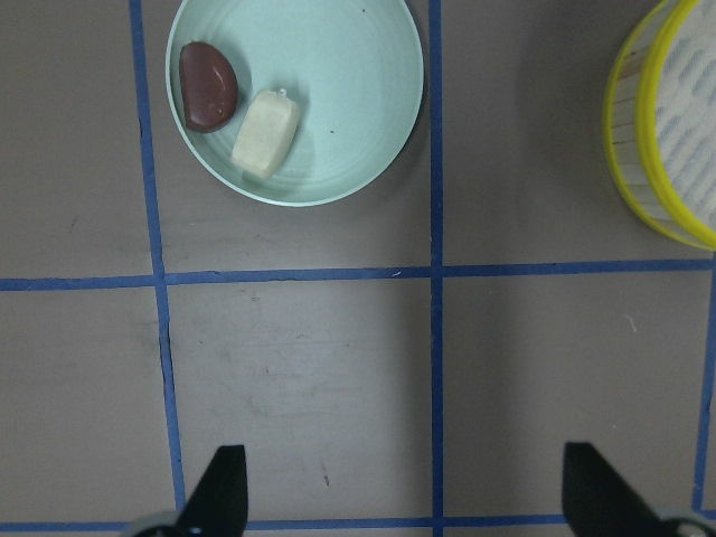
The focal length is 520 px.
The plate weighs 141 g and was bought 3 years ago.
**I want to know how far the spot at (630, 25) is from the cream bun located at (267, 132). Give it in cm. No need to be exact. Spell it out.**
Thirty centimetres.

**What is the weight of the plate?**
141 g

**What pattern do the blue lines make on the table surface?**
A grid

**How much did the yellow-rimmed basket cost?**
Can't tell from the photo

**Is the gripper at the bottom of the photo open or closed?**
The gripper is open.

